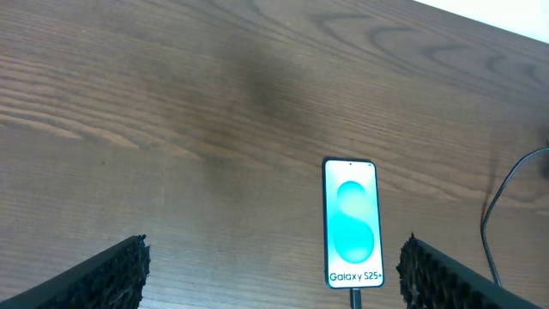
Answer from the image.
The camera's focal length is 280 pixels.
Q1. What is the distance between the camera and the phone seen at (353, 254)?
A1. 342 millimetres.

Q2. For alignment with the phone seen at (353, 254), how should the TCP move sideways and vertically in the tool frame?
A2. 95 millimetres to the right / 189 millimetres down.

